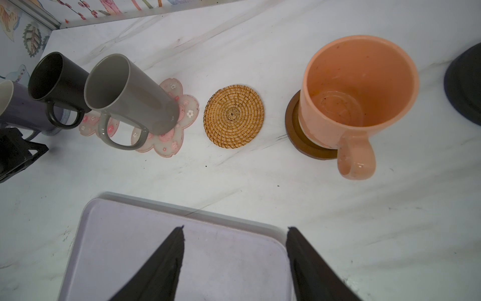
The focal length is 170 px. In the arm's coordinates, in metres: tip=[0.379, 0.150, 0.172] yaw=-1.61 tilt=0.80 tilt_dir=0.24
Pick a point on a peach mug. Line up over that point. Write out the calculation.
Peach mug: at (359, 89)
Spot straight below the gripper: (265, 216)
Gap right in the image ≈ 0.126 m
Gap up in the image ≈ 0.143 m
Image right, in the arm's axes = (cos(yaw), sin(yaw)) = (cos(-1.61), sin(-1.61)) = (-0.039, -0.999)
Image up, in the arm's axes = (-sin(yaw), cos(yaw)) = (0.999, -0.039)
Move = gap right · image right + gap up · image up = 0.126 · (-0.039, -0.999) + 0.143 · (0.999, -0.039) = (0.138, -0.131) m
Goal = tip + move = (0.379, 0.150) + (0.138, -0.131) = (0.517, 0.019) m
Distance to move = √(0.138² + (-0.131)²) = 0.190 m
Lined up already (within 0.02 m)? 0.190 ≥ 0.02, so no
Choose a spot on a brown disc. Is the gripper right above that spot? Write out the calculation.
Brown disc: at (234, 108)
Spot straight below the gripper: (265, 216)
Gap right in the image ≈ -0.044 m
Gap up in the image ≈ 0.160 m
Image right, in the arm's axes = (cos(yaw), sin(yaw)) = (cos(-1.61), sin(-1.61)) = (-0.039, -0.999)
Image up, in the arm's axes = (-sin(yaw), cos(yaw)) = (0.999, -0.039)
Move = gap right · image right + gap up · image up = -0.044 · (-0.039, -0.999) + 0.160 · (0.999, -0.039) = (0.162, 0.038) m
Goal = tip + move = (0.379, 0.150) + (0.162, 0.038) = (0.541, 0.188) m
Distance to move = √(0.162² + 0.038²) = 0.166 m
Lined up (within 0.02 m)? 0.166 ≥ 0.02, so no
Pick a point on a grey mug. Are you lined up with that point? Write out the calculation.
Grey mug: at (114, 79)
Spot straight below the gripper: (265, 216)
Gap right in the image ≈ -0.210 m
Gap up in the image ≈ 0.182 m
Image right, in the arm's axes = (cos(yaw), sin(yaw)) = (cos(-1.61), sin(-1.61)) = (-0.039, -0.999)
Image up, in the arm's axes = (-sin(yaw), cos(yaw)) = (0.999, -0.039)
Move = gap right · image right + gap up · image up = -0.210 · (-0.039, -0.999) + 0.182 · (0.999, -0.039) = (0.190, 0.203) m
Goal = tip + move = (0.379, 0.150) + (0.190, 0.203) = (0.569, 0.353) m
Distance to move = √(0.190² + 0.203²) = 0.278 m
Lined up (within 0.02 m)? 0.278 ≥ 0.02, so no
